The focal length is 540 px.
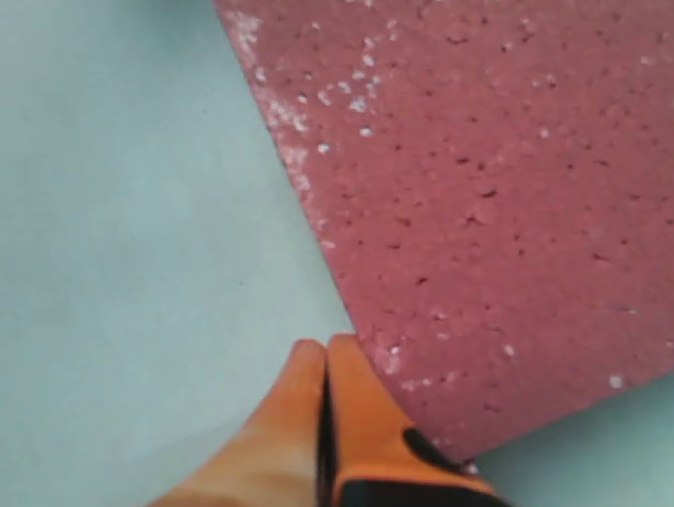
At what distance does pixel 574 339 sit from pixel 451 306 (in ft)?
0.084

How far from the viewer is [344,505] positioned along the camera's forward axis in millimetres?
64

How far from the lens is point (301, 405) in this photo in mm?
88

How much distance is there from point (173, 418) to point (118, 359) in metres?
0.025

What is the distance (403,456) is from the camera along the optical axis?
75 mm

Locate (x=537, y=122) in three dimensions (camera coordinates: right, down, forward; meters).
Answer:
(0.043, -0.028, 0.117)

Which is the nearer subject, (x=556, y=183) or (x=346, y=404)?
(x=346, y=404)

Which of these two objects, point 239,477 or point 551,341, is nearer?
point 239,477

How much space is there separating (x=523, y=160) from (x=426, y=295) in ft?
0.117

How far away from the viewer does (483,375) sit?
0.114 meters

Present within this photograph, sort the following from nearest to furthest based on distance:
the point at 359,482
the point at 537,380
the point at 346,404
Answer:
the point at 359,482, the point at 346,404, the point at 537,380

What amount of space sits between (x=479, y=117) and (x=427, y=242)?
29 millimetres

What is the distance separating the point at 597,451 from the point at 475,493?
112 millimetres

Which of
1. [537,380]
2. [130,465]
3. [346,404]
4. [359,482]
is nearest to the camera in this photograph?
[359,482]

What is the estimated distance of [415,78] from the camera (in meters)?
0.118

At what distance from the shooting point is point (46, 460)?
17.2 cm

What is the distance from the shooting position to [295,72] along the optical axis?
11.8 centimetres

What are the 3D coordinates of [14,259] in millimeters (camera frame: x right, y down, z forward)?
(-102, 2, 173)

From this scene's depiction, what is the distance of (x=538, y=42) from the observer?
11.8 cm

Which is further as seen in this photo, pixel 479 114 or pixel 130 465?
pixel 130 465

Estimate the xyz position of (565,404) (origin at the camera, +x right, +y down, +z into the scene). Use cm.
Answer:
(4.6, 3.1, 11.3)

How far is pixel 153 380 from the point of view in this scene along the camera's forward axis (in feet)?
0.547

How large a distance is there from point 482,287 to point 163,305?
98 millimetres
